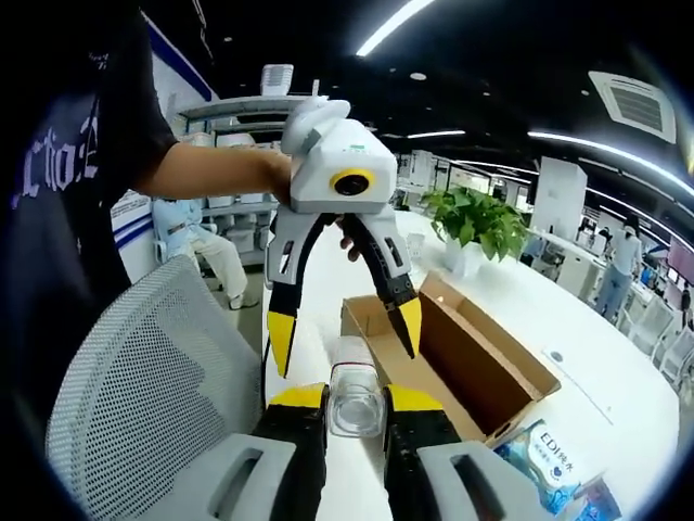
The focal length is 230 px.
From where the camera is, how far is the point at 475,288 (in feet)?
2.174

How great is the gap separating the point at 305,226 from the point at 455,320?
0.924 feet

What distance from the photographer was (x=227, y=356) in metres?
0.254

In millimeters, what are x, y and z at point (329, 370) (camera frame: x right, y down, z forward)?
(-46, 146, 341)

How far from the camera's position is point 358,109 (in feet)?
12.538

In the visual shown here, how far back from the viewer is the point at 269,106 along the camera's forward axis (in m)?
1.733

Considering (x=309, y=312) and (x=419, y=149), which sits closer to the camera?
(x=309, y=312)

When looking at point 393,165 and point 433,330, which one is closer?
point 393,165

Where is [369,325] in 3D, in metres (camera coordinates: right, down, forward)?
(0.020, 0.084, 0.407)

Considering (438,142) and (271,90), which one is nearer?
(271,90)

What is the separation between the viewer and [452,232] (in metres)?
0.671

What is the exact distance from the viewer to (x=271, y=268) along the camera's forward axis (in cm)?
16.3

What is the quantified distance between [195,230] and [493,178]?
244.16 inches

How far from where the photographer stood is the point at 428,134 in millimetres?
4501

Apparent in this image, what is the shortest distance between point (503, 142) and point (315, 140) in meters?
5.902

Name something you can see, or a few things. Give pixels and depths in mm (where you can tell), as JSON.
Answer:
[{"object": "clear cap", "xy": [356, 402]}, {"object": "white mesh chair", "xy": [141, 369]}, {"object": "open cardboard shoe box", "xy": [455, 347], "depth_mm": 329}, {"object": "potted plant", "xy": [477, 223], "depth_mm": 622}, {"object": "blue packet", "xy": [553, 467]}]

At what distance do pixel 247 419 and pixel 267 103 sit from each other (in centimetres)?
247.0

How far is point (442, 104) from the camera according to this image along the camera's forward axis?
119.88 inches
